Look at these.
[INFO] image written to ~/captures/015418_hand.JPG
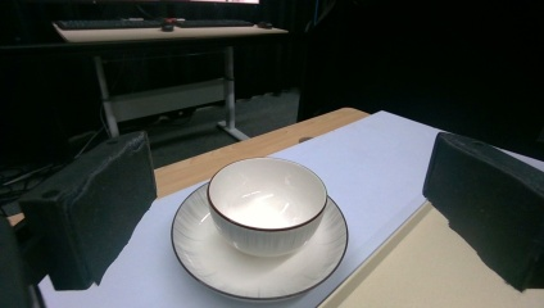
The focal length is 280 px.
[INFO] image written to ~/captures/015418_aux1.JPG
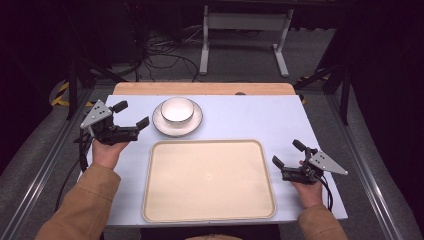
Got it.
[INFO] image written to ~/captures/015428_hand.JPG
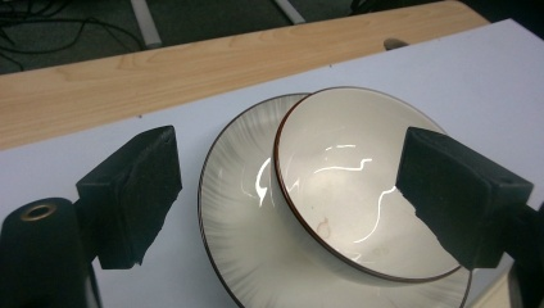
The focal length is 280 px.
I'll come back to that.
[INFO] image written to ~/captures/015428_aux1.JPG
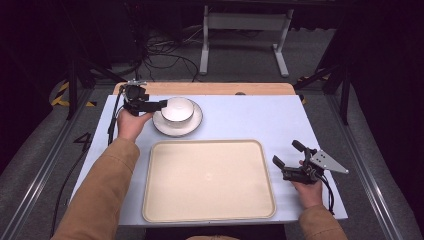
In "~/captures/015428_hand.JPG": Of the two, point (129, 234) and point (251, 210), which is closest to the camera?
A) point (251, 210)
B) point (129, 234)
B)
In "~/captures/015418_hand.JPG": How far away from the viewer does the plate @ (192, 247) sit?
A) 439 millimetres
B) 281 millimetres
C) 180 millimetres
B)
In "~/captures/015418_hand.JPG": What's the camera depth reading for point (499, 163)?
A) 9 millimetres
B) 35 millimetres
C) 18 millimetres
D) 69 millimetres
D)
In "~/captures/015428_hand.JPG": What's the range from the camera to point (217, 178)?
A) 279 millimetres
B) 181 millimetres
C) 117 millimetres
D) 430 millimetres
B)
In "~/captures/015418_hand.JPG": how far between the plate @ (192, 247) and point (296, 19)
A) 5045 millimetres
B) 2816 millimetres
B)
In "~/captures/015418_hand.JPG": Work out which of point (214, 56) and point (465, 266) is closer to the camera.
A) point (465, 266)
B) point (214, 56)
A)
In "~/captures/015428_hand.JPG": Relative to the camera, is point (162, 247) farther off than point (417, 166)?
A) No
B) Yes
B)
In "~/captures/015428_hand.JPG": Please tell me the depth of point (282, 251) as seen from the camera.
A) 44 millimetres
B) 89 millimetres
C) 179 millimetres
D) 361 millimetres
C)
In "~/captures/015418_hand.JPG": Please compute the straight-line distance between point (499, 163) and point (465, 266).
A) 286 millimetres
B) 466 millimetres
A)
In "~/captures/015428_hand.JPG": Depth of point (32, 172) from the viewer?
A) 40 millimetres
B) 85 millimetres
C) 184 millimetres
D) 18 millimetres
C)
